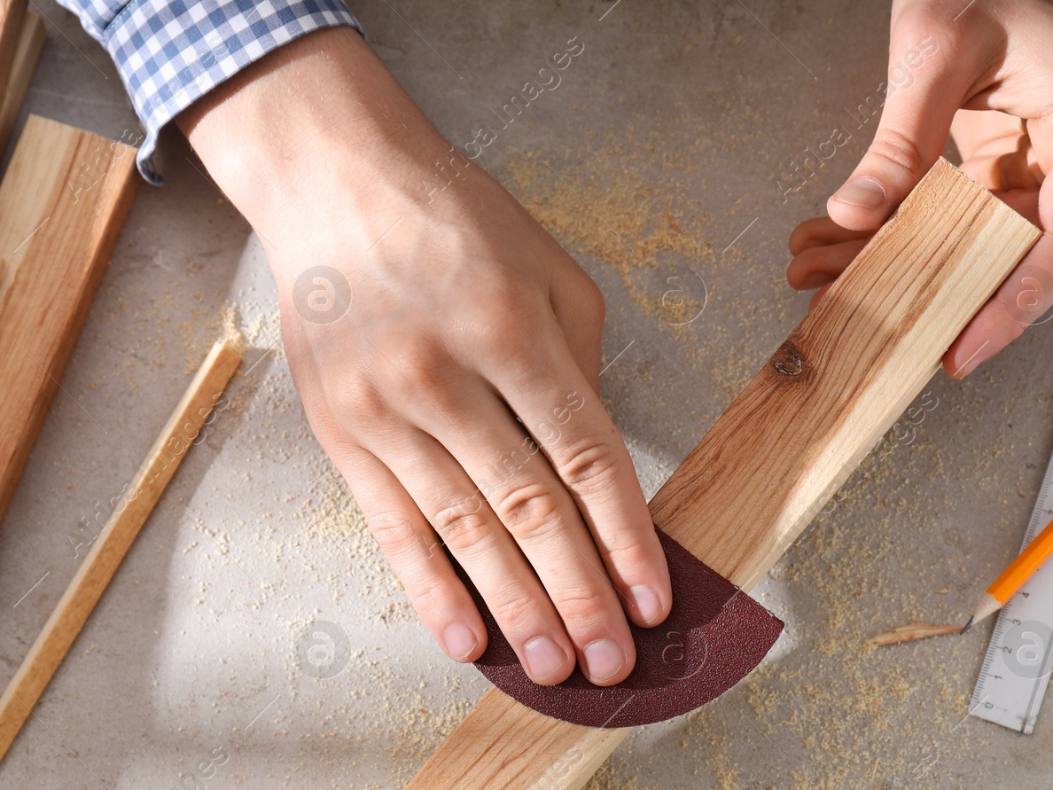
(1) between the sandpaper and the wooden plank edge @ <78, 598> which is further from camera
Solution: The farther one is the wooden plank edge.
